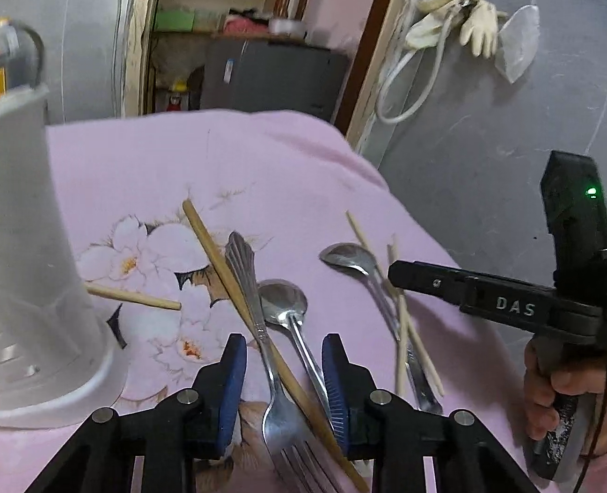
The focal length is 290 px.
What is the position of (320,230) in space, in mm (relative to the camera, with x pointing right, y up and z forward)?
(14, 14, 246)

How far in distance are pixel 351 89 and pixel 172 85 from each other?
4.236 feet

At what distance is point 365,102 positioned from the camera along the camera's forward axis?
0.865 m

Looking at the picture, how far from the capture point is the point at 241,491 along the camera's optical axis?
89mm

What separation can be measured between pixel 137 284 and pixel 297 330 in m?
0.103

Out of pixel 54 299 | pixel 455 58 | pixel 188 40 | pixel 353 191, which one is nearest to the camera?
pixel 54 299

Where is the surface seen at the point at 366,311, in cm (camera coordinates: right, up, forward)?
(4.3, -4.4, 19.0)

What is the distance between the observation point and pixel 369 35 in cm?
76.2

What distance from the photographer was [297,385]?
0.139 m

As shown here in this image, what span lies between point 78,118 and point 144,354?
0.708 m

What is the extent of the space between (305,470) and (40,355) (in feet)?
0.405

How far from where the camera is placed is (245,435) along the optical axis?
0.111m

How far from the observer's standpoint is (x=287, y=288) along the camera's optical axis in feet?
0.606

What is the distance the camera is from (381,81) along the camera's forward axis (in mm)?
794

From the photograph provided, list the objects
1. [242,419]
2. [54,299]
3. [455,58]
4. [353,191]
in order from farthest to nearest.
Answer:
[455,58], [353,191], [242,419], [54,299]

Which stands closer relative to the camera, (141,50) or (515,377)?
(515,377)

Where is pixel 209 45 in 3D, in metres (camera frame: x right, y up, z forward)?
(-0.433, 1.008, 1.111)

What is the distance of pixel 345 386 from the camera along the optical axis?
0.082 metres

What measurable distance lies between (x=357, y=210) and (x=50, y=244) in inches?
10.26

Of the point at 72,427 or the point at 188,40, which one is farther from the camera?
the point at 188,40

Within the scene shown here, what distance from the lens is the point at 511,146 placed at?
0.572m

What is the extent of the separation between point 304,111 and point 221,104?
0.369 metres

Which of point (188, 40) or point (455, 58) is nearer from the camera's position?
point (455, 58)
